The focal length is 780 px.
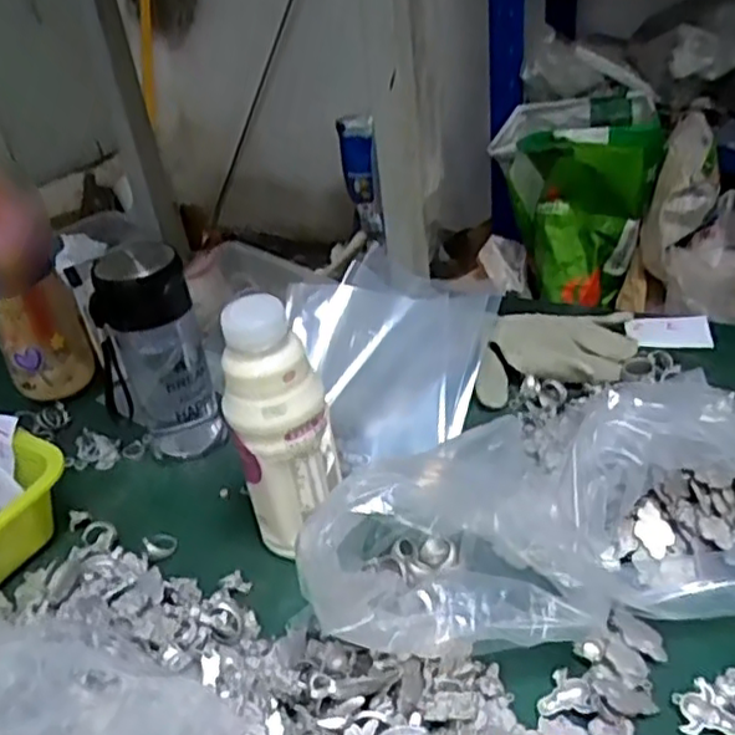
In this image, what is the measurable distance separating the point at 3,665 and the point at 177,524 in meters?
0.193

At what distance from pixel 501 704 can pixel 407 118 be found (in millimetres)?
492

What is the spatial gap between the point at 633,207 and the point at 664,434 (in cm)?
142.0

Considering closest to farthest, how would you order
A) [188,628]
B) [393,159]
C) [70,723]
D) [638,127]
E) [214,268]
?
[70,723]
[188,628]
[393,159]
[214,268]
[638,127]

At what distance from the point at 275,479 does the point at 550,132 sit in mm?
1302

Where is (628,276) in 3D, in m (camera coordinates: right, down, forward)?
(0.537, -0.187, 1.598)

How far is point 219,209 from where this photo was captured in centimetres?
276.2

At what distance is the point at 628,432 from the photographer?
1.536 feet

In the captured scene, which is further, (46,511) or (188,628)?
(46,511)

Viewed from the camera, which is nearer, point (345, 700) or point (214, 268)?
point (345, 700)

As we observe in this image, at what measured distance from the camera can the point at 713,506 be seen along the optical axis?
52.3cm

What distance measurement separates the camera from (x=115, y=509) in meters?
0.623

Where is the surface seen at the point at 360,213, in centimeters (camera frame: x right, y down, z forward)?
(-1.9, -39.5, 199.8)

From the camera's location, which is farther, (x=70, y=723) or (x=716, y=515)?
(x=716, y=515)

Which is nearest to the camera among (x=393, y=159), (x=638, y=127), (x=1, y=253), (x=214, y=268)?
(x=1, y=253)

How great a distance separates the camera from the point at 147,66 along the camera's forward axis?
2.526 metres

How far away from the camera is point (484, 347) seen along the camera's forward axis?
0.701m

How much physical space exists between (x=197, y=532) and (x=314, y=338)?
7.78 inches

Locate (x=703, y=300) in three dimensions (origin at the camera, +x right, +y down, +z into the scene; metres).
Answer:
(0.621, -0.124, 1.436)

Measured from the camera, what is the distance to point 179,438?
0.661 m

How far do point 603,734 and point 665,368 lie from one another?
1.180 feet

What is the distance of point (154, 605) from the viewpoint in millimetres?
507

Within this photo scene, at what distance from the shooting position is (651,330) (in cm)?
75.0
